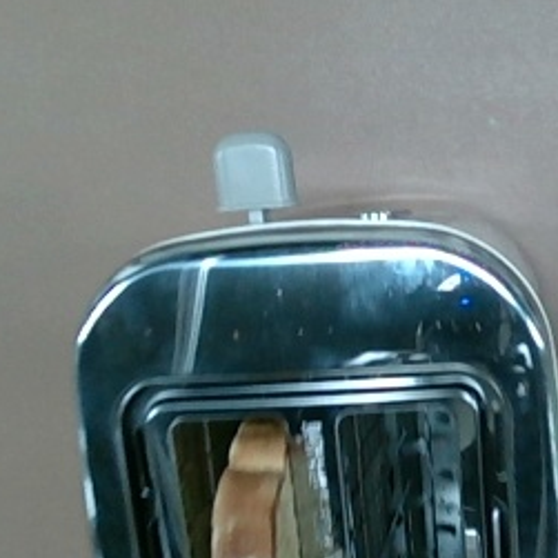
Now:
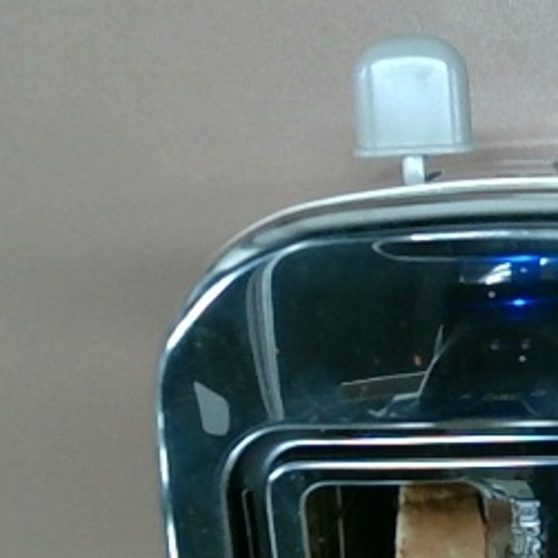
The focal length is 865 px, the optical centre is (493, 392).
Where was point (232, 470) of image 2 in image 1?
[123, 412]
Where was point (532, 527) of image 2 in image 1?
[316, 442]
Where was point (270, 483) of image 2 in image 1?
[148, 420]
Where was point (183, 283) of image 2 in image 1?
hidden
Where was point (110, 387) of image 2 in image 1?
[63, 397]
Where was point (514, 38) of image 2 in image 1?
[368, 120]
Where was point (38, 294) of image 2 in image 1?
[6, 324]
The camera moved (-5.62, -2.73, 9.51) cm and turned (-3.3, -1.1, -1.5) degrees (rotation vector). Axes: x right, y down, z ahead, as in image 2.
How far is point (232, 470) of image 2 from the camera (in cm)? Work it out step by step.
In image 1: (123, 412)
Lens distortion: small
Without the rotation = (123, 412) rotated by (3.3, 1.1, 1.5) degrees = (143, 353)
Disparity in y = 353 − 470 = -117 px
Pixels from centre = 353 − 392 = -39 px
Depth = (focal length × move down − pixels from centre × move ahead) / disparity = (865 × (-2.73) − (-39) × 9.51) / (-117) = (-2361.45 − (-370.89)) / (-117) = -1990.56 / (-117) = 17.0 cm
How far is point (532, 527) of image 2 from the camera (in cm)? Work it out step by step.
In image 1: (316, 442)
Lens distortion: small
Without the rotation = (316, 442) rotated by (3.3, 1.1, 1.5) degrees = (333, 388)
Disparity in x = 333 − 532 = -199 px
Pixels from centre = 333 − 493 = -160 px
Depth = (focal length × move right − pixels from centre × move ahead) / disparity = (865 × (-5.62) − (-160) × 9.51) / (-199) = (-4861.3 − (-1521.6)) / (-199) = -3339.7 / (-199) = 16.8 cm
